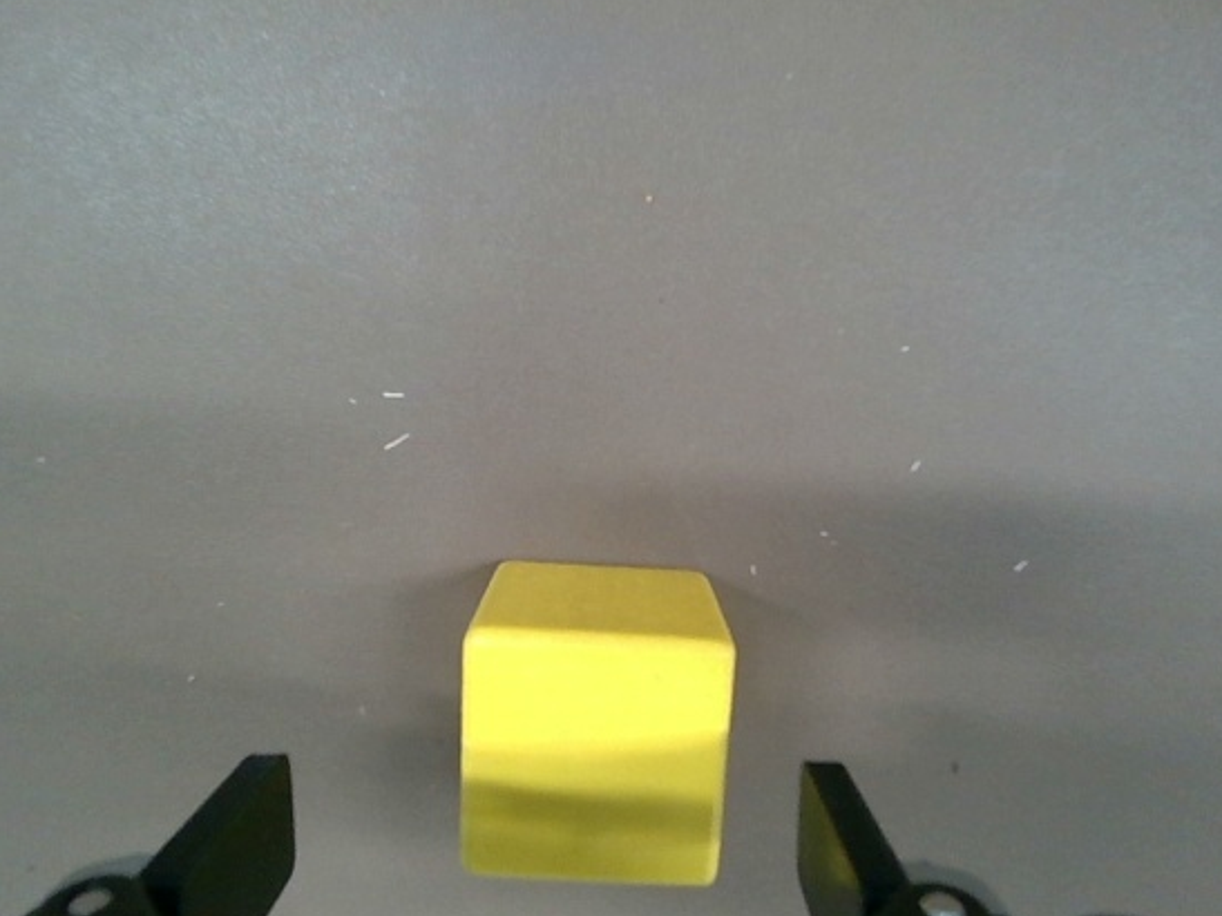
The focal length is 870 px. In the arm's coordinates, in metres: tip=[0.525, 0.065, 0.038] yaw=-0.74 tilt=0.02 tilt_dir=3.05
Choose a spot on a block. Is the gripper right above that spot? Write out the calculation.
Block: pixel (599, 720)
Where the gripper would land: (553, 782)
Gap right in the picture ≈ 0.009 m
Gap up in the picture ≈ 0.014 m
Picture right, in the arm's axes = (cos(yaw), sin(yaw)) = (cos(-0.74), sin(-0.74)) = (0.738, -0.674)
Picture up, in the arm's axes = (-sin(yaw), cos(yaw)) = (0.674, 0.738)
Move = gap right × picture right + gap up × picture up = 0.009 × (0.738, -0.674) + 0.014 × (0.674, 0.738) = (0.016, 0.004) m
New position = tip + move = (0.525, 0.065) + (0.016, 0.004) = (0.541, 0.069) m
Length of the move = √(0.016² + 0.004²) = 0.016 m
Lined up (within 0.02 m)? 0.016 < 0.02, so yes
